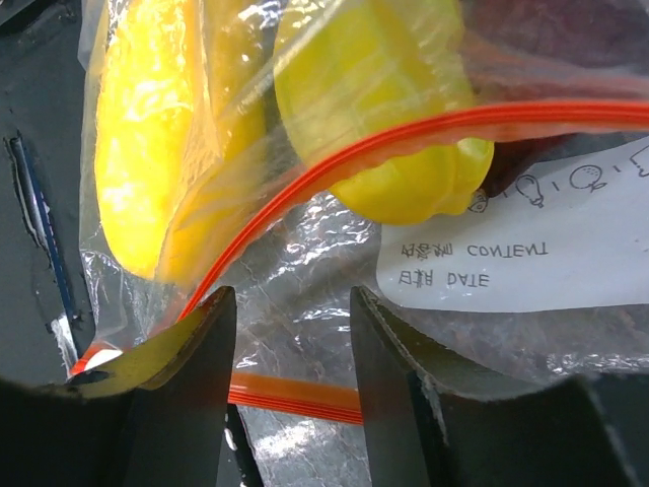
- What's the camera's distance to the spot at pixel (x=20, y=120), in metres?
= 0.214
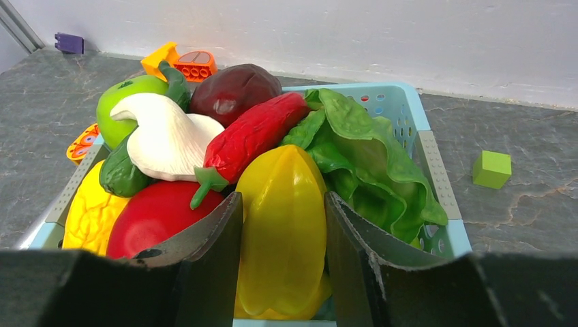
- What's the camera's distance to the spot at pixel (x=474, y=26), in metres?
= 0.334
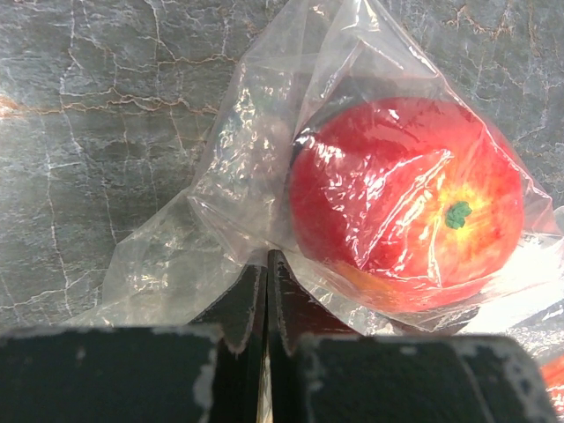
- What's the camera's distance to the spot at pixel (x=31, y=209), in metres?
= 0.122
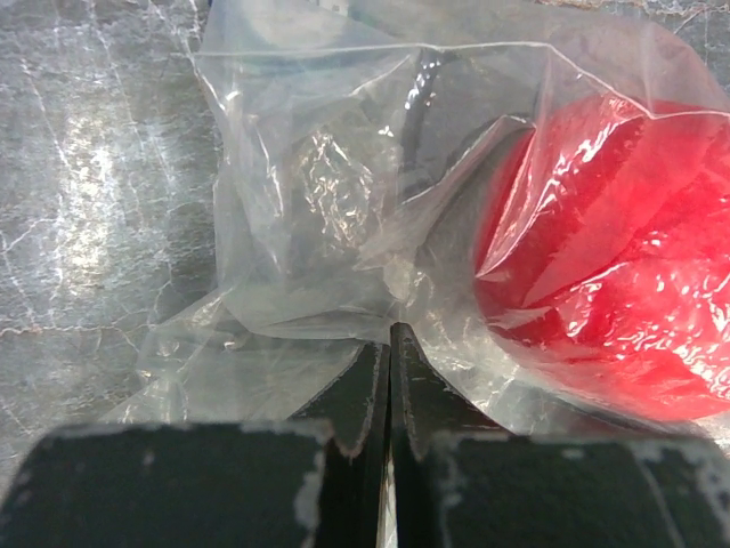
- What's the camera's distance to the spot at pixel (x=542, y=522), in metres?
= 0.029
